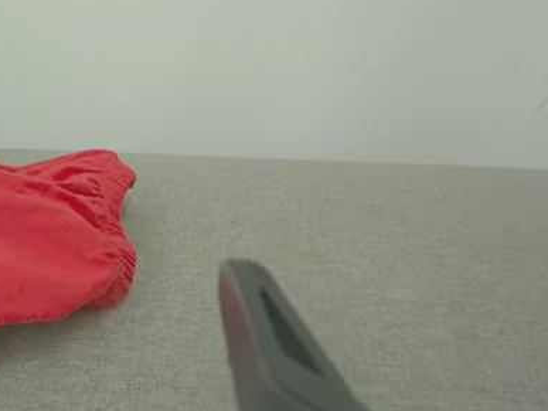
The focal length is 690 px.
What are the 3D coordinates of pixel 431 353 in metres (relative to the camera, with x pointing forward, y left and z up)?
(0.309, -0.062, -0.062)

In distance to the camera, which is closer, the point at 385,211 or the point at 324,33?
the point at 385,211

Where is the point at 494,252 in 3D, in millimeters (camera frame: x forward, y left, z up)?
(390, -107, -25)

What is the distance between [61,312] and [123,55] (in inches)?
16.00

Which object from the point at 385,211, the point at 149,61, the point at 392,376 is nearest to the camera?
the point at 392,376

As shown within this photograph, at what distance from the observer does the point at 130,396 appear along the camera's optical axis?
26.4cm

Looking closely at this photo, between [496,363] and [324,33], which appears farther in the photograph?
[324,33]

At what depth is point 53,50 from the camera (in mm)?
621

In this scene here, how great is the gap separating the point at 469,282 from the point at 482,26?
356 millimetres

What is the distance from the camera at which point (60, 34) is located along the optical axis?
0.617m

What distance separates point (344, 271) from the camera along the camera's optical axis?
1.175 ft

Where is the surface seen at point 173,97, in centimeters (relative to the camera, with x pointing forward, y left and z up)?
(65.1, 9.2, 10.0)

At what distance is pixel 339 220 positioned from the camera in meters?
0.408

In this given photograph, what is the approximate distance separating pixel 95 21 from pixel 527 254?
405 mm

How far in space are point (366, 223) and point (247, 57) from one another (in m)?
0.284

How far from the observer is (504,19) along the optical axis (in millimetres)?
656

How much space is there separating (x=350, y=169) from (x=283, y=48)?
0.193 m

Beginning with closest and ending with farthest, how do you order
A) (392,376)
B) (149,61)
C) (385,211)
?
(392,376) < (385,211) < (149,61)

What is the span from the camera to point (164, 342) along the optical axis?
29.4 centimetres

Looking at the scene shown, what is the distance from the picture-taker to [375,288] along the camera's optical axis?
1.137ft

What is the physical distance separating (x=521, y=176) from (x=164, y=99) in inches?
11.92

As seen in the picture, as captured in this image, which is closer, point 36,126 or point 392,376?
point 392,376

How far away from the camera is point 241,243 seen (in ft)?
1.216
